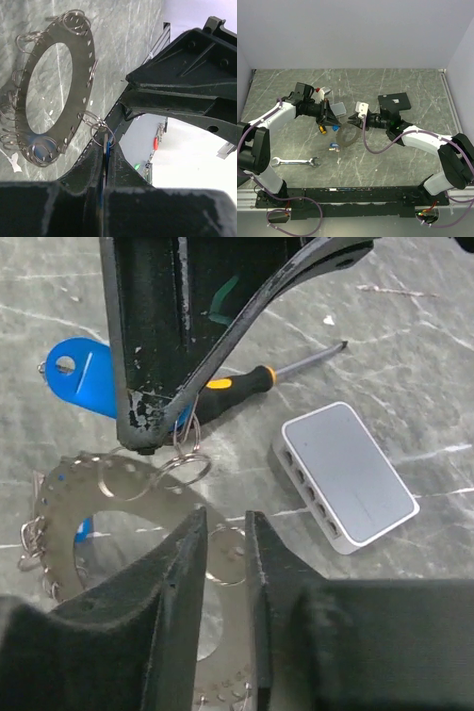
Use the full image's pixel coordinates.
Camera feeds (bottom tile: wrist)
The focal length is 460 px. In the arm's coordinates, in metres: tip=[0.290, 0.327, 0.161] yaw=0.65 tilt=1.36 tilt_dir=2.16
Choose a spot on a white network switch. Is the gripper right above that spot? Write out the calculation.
White network switch: at (345, 472)
Going straight down, the gripper lands at: (161, 609)
Offset right in the picture ≈ 0.121 m
Offset up in the picture ≈ 0.098 m
Picture right, in the arm's axes = (cos(yaw), sin(yaw)) = (cos(0.65), sin(0.65)) = (0.796, 0.605)
Picture up, in the arm's axes = (-sin(yaw), cos(yaw)) = (-0.605, 0.796)
Move = offset right · picture right + offset up · picture up = 0.121 · (0.796, 0.605) + 0.098 · (-0.605, 0.796) = (0.037, 0.151) m
New position = tip + move = (0.290, 0.327) + (0.037, 0.151) = (0.327, 0.478) m
Distance to move = √(0.037² + 0.151²) = 0.155 m
Lined up (within 0.02 m)? 0.155 ≥ 0.02, so no
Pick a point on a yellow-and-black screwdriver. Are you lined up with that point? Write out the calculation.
Yellow-and-black screwdriver: at (253, 381)
Going straight down, the gripper lands at: (161, 609)
Offset right in the picture ≈ 0.052 m
Offset up in the picture ≈ 0.166 m
Picture right, in the arm's axes = (cos(yaw), sin(yaw)) = (cos(0.65), sin(0.65)) = (0.796, 0.605)
Picture up, in the arm's axes = (-sin(yaw), cos(yaw)) = (-0.605, 0.796)
Move = offset right · picture right + offset up · picture up = 0.052 · (0.796, 0.605) + 0.166 · (-0.605, 0.796) = (-0.059, 0.164) m
New position = tip + move = (0.290, 0.327) + (-0.059, 0.164) = (0.231, 0.491) m
Distance to move = √((-0.059)² + 0.164²) = 0.174 m
Lined up (within 0.02 m)? 0.174 ≥ 0.02, so no
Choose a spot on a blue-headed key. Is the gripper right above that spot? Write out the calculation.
Blue-headed key: at (82, 375)
Going straight down, the gripper lands at: (161, 609)
Offset right in the picture ≈ -0.051 m
Offset up in the picture ≈ 0.042 m
Picture right, in the arm's axes = (cos(yaw), sin(yaw)) = (cos(0.65), sin(0.65)) = (0.796, 0.605)
Picture up, in the arm's axes = (-sin(yaw), cos(yaw)) = (-0.605, 0.796)
Move = offset right · picture right + offset up · picture up = -0.051 · (0.796, 0.605) + 0.042 · (-0.605, 0.796) = (-0.066, 0.003) m
New position = tip + move = (0.290, 0.327) + (-0.066, 0.003) = (0.224, 0.330) m
Distance to move = √((-0.066)² + 0.003²) = 0.066 m
Lined up (within 0.02 m)? 0.066 ≥ 0.02, so no
